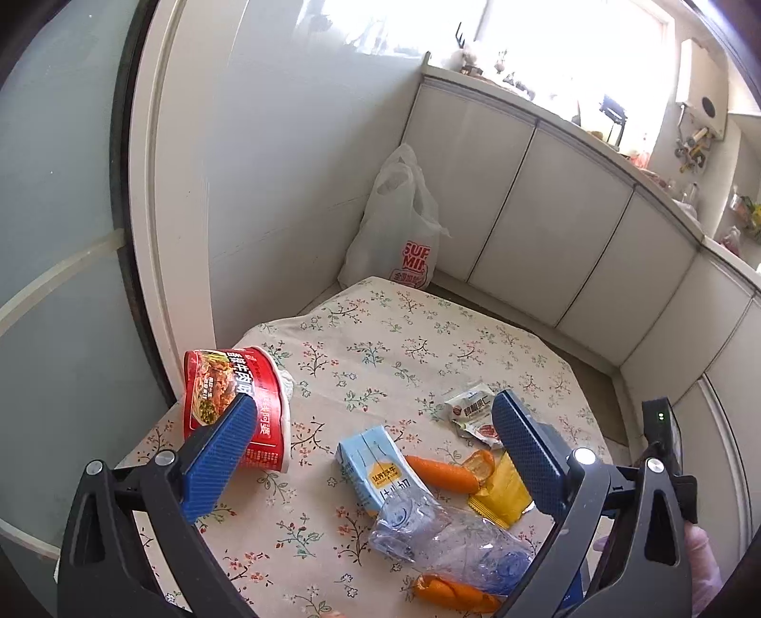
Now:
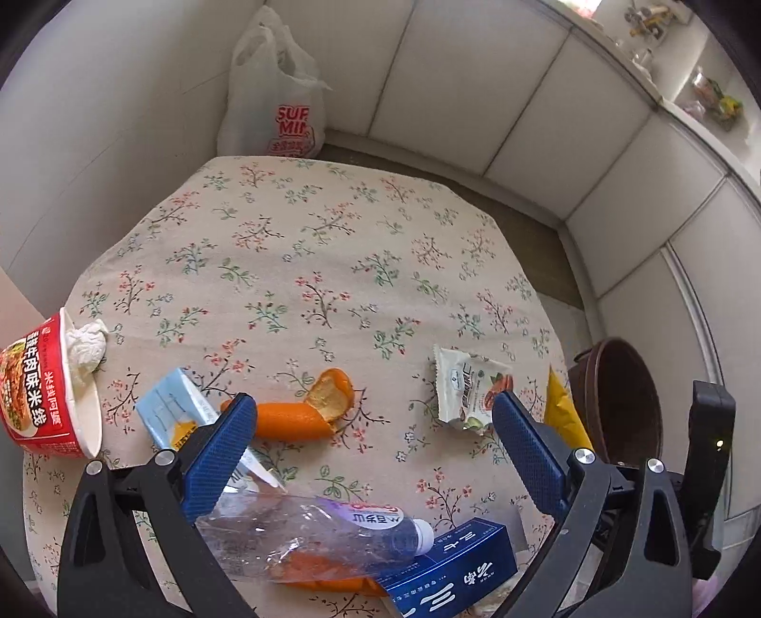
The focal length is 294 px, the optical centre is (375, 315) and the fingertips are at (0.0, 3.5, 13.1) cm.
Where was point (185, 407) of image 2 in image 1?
[387, 452]
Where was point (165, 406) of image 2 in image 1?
[368, 449]
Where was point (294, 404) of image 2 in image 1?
[455, 466]
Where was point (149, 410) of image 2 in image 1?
[353, 448]
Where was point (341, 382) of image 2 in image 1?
[488, 458]
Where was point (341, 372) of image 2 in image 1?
[487, 453]
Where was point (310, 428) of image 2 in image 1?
[465, 482]
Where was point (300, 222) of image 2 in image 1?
[448, 349]
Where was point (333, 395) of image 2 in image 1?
[480, 467]
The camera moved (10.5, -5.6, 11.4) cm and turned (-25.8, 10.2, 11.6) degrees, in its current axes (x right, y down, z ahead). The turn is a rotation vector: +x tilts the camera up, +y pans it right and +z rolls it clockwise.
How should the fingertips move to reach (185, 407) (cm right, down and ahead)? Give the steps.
Match in image 1: (387, 452)
Lens distortion: too large to triangulate
Depth by eye ≈ 16.2 cm
Right of the camera ≈ -12.9 cm
Down from the camera ≈ 6.2 cm
Offset = (right, down, depth) - fingertips = (-12.9, 6.2, 16.2) - (0.0, 3.5, 13.1) = (-12.9, 2.7, 3.1) cm
Would closing now pinch that exact spot? no
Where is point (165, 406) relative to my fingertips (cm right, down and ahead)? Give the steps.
Match in image 1: (368, 449)
Lens distortion: too large to triangulate
Depth by eye ≈ 15.8 cm
Right of the camera ≈ -14.5 cm
Down from the camera ≈ 6.3 cm
Offset = (right, down, depth) - fingertips = (-14.5, 6.3, 15.8) - (0.0, 3.5, 13.1) = (-14.5, 2.8, 2.7) cm
Would closing now pinch that exact spot? no
